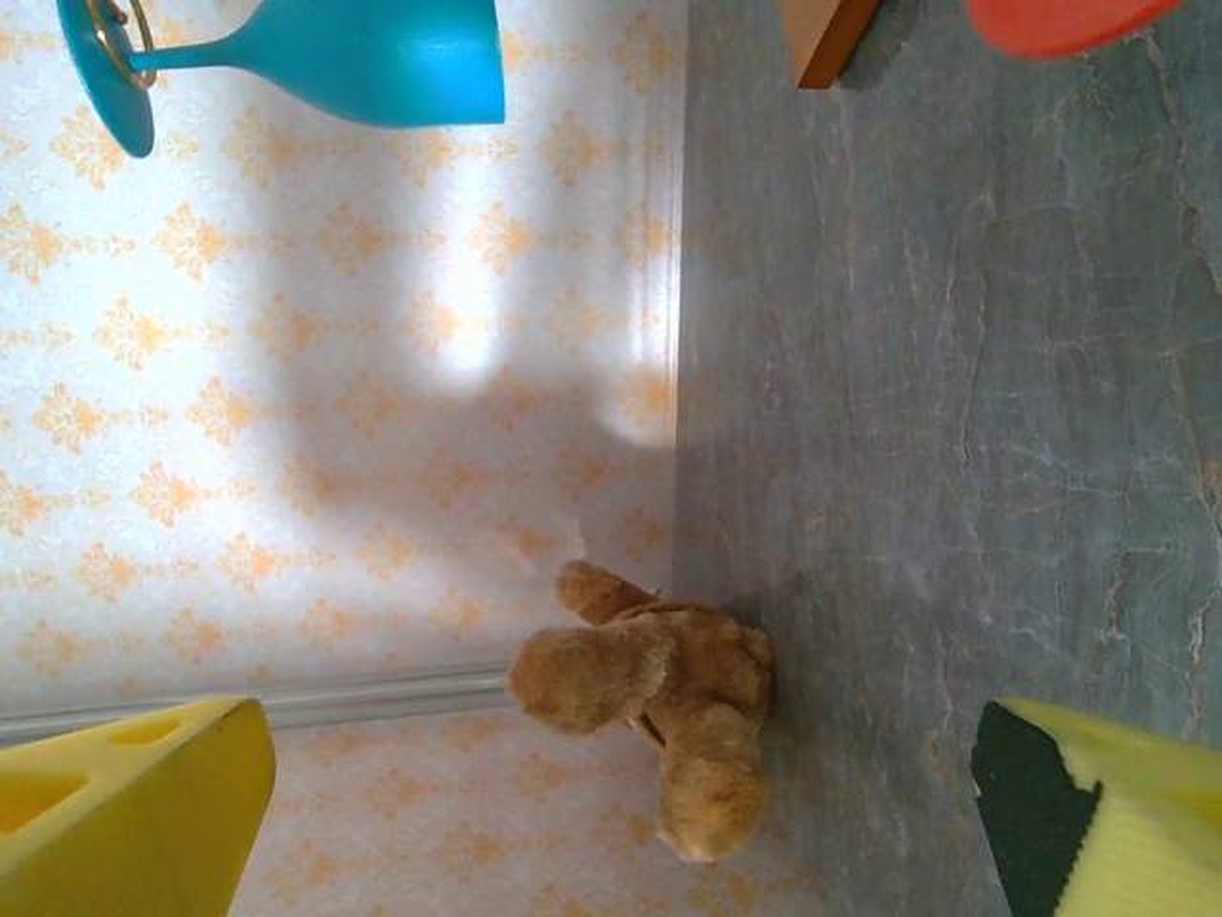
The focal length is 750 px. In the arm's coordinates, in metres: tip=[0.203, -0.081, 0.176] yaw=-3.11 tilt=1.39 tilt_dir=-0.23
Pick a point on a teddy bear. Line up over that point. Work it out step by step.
Teddy bear: at (659, 698)
Where the gripper would land: right of the picture
Gap right in the picture: about -0.357 m
Gap up in the picture: about -0.194 m
Picture right, in the arm's axes = (cos(yaw), sin(yaw)) = (cos(-3.11), sin(-3.11)) = (-1.000, -0.032)
Picture up, in the arm's axes = (-sin(yaw), cos(yaw)) = (0.032, -1.000)
Move = gap right * picture right + gap up * picture up = -0.357 * (-1.000, -0.032) + (-0.194) * (0.032, -1.000) = (0.351, 0.205) m
New position = tip + move = (0.203, -0.081) + (0.351, 0.205) = (0.554, 0.124) m
Length of the move = sqrt(0.351^2 + 0.205^2) = 0.406 m
Lined up before the move (within 0.02 m)? 0.406 >= 0.02, so no
